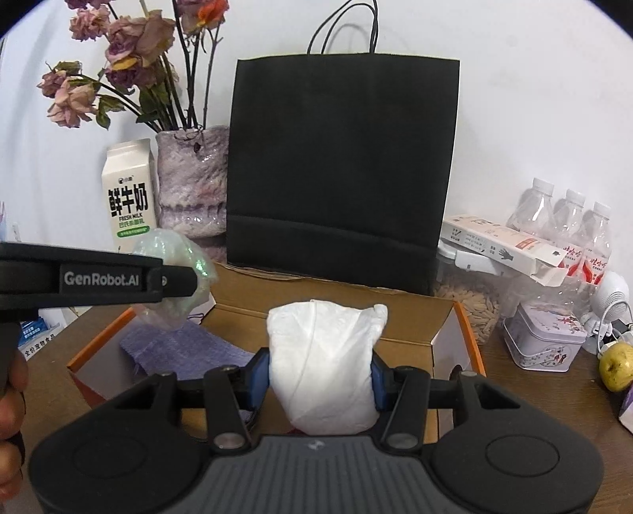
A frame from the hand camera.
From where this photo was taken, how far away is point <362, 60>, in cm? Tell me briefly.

It's 22.7cm away.

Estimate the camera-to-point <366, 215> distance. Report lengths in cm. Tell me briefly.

The camera is 29.7cm from point <366, 215>.

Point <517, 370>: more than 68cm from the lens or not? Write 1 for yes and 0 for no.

0

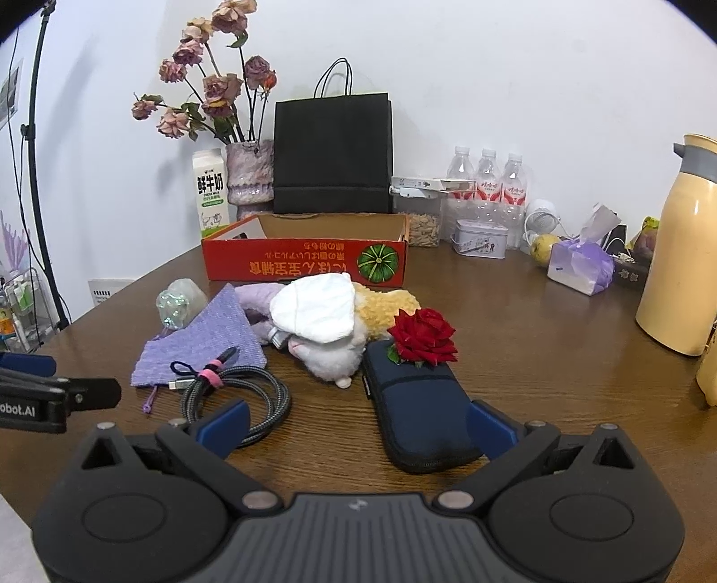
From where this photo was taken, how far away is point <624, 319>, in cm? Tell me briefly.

It's 39.5cm away.

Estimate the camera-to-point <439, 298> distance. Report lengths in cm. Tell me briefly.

The camera is 44.8cm from point <439, 298>.

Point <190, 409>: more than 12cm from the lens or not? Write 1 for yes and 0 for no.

1

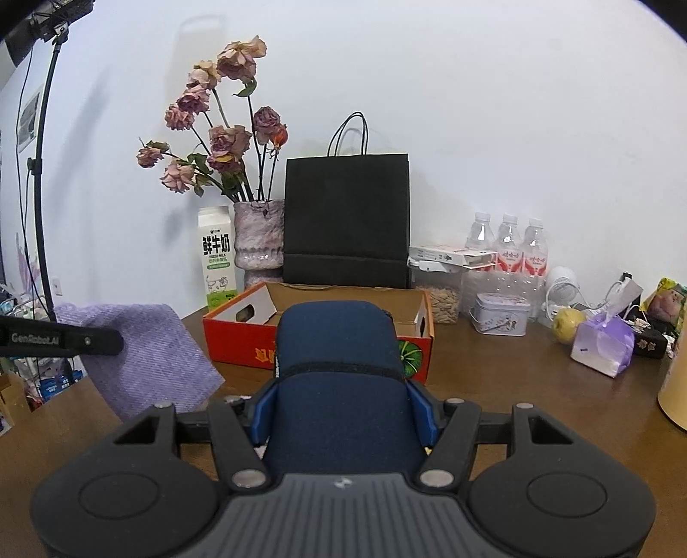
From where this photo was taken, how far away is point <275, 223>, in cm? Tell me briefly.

It's 63.4cm away.

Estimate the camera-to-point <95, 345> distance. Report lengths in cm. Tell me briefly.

The camera is 16.6cm from point <95, 345>.

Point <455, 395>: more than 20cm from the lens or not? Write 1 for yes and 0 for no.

1

